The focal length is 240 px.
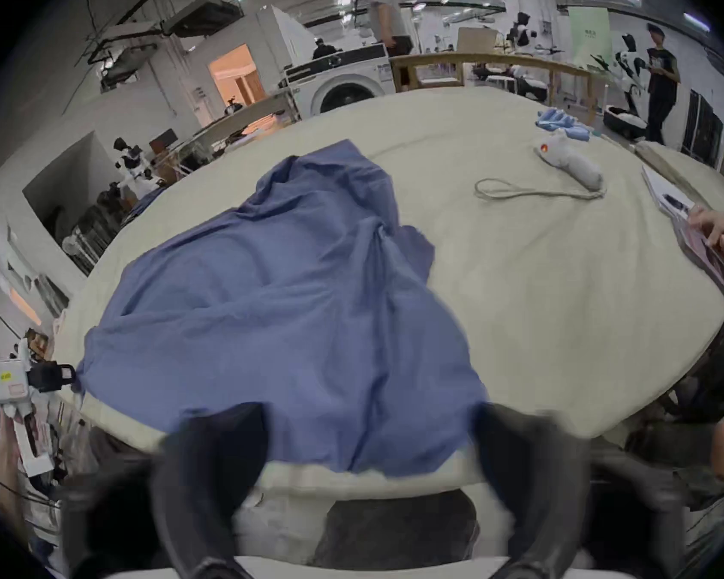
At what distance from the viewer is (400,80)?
1.091 metres

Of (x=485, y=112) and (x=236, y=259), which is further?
(x=485, y=112)

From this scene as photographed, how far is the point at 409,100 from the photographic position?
0.656 metres

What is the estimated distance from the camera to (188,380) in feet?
0.643

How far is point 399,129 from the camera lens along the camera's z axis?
42.8 centimetres

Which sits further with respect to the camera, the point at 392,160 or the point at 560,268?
the point at 392,160

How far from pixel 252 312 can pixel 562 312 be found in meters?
0.268

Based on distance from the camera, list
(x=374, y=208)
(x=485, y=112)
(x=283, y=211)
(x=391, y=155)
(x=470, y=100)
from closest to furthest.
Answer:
1. (x=374, y=208)
2. (x=283, y=211)
3. (x=391, y=155)
4. (x=485, y=112)
5. (x=470, y=100)

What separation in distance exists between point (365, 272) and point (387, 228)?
0.047 metres

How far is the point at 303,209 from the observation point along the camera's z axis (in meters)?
0.276

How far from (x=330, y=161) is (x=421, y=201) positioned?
131mm

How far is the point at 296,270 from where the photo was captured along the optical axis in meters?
0.251

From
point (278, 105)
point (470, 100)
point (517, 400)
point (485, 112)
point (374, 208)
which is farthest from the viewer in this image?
point (278, 105)

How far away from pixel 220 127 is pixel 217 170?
35.31 inches

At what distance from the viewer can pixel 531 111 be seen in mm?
432

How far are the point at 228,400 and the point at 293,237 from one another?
0.658ft

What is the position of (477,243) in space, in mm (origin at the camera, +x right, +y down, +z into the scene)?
(98, -40, 191)

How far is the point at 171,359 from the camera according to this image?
0.216 m

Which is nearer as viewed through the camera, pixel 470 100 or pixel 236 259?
pixel 236 259

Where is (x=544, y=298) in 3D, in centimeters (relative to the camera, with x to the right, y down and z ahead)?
(13.3, 0.6, 14.5)

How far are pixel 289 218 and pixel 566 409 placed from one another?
317 mm

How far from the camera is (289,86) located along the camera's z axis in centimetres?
104.3

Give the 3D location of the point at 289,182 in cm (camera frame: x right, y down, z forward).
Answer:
(-10.0, -14.7, 30.7)
